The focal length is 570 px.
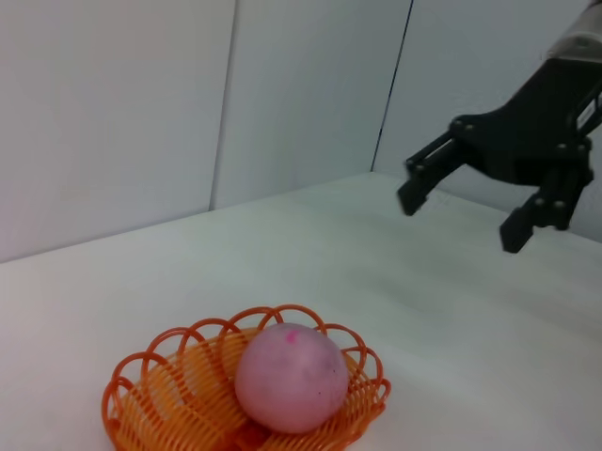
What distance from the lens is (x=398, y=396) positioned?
38.5 cm

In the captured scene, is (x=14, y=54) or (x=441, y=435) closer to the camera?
(x=441, y=435)

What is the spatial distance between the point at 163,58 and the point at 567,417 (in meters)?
0.435

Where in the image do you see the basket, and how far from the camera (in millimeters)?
(141, 384), 301 millimeters

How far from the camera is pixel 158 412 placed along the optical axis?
0.999ft

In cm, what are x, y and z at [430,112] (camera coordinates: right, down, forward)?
(20.9, -17.9, 88.6)

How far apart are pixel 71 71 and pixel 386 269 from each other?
339 millimetres

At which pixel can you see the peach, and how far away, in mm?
(291, 379), 304 mm

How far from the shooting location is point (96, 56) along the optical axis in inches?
18.35

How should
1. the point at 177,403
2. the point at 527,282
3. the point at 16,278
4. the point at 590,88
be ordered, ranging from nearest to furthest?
the point at 177,403
the point at 590,88
the point at 16,278
the point at 527,282

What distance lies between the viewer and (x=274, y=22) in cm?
62.5

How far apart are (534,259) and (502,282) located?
0.108m

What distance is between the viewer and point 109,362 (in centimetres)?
36.7

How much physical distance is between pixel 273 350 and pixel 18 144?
268 mm

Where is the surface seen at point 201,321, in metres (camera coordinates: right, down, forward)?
(-0.056, 0.056, 0.343)

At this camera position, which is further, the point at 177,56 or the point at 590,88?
the point at 177,56

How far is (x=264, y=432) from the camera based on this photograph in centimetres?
32.2

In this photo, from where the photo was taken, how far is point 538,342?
490 millimetres

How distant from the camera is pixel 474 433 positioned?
0.362 meters
